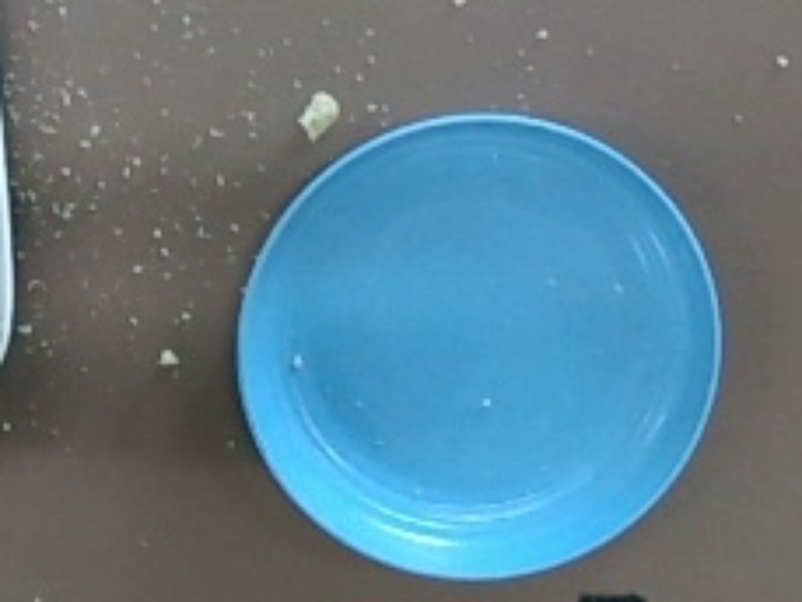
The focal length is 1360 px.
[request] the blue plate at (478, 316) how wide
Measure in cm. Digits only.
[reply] 19.8
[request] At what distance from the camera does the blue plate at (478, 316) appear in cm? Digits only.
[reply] 57.1
